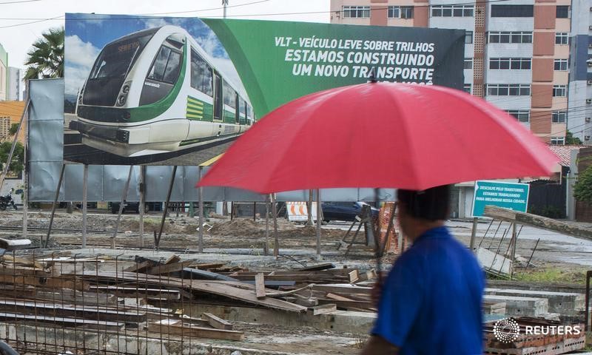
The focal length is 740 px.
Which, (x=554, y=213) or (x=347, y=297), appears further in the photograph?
(x=554, y=213)

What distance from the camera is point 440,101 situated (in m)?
2.98

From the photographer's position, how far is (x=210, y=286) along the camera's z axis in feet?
31.1

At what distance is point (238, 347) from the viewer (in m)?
7.21

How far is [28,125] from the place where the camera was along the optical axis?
60.9ft

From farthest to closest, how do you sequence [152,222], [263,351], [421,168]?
[152,222]
[263,351]
[421,168]

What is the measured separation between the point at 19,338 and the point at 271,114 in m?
5.70

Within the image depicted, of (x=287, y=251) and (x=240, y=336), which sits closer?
(x=240, y=336)

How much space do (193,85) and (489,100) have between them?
2099 inches

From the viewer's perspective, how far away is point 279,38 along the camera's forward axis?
1708cm

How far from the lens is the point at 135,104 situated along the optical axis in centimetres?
1697

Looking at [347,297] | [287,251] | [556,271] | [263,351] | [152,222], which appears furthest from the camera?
[152,222]

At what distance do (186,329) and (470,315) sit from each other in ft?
17.8

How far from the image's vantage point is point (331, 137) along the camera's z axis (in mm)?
2908

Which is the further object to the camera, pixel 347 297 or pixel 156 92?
pixel 156 92

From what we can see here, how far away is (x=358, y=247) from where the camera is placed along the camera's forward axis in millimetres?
19750

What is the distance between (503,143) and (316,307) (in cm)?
643

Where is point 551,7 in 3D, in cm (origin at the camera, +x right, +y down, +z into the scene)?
(2360, -1567, 6838)

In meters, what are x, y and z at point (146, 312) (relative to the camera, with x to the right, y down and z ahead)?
(-1.59, 1.43, 7.86)

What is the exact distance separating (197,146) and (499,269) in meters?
7.32

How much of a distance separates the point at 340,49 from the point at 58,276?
10.0 meters

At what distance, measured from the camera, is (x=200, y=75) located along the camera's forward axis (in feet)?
56.3

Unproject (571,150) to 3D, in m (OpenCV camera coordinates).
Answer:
(19.52, -1.91, 52.47)
